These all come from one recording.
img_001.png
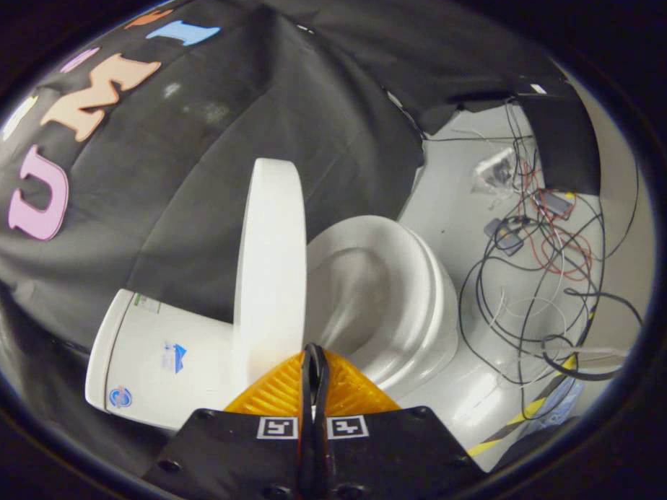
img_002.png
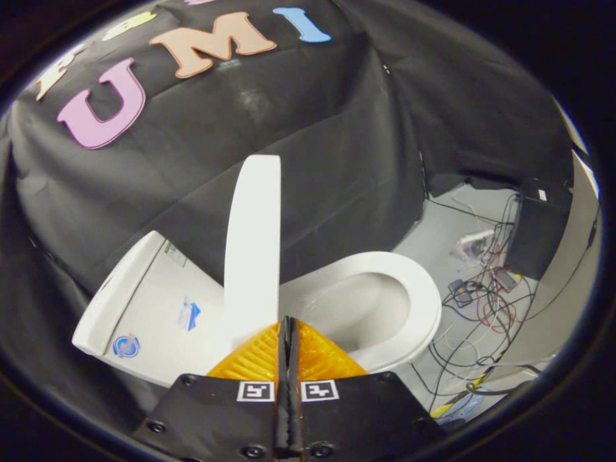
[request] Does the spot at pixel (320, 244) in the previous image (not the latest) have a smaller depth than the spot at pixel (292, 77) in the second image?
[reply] Yes.
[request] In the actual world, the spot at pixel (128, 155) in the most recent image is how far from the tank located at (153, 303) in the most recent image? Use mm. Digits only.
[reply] 481
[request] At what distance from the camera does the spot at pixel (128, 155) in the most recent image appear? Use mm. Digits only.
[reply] 420
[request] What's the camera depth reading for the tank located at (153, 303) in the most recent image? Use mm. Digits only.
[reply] 291
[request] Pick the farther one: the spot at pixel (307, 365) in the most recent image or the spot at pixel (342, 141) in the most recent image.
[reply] spot at pixel (342, 141) in the most recent image
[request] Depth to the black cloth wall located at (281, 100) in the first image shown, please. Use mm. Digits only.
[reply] 611
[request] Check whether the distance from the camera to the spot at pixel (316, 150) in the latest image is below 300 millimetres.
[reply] No.
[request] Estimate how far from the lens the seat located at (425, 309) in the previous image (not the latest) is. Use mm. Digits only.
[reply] 231
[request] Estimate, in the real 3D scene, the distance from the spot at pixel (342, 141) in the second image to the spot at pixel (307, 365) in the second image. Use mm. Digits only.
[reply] 816
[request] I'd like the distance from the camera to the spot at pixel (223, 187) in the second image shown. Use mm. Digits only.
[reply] 607
